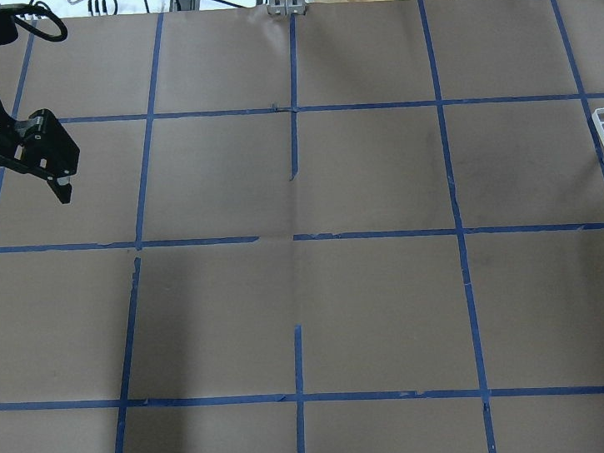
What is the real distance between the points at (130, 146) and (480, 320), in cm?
61.5
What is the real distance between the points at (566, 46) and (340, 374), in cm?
69.0
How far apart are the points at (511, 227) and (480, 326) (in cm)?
16.5
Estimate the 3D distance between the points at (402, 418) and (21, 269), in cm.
60.1
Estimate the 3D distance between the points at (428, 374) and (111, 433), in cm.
43.5
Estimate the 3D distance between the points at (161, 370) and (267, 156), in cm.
37.6
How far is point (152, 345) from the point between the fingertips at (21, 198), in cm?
32.5
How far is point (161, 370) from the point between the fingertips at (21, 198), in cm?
33.6
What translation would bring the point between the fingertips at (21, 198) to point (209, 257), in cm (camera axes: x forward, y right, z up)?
30.7, 14.6, -6.4
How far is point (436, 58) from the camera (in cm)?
100.7
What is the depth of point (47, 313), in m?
0.86
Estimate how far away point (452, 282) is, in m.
0.84
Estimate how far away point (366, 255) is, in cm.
86.6
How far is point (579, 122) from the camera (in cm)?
94.1
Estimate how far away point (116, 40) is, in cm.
106.9
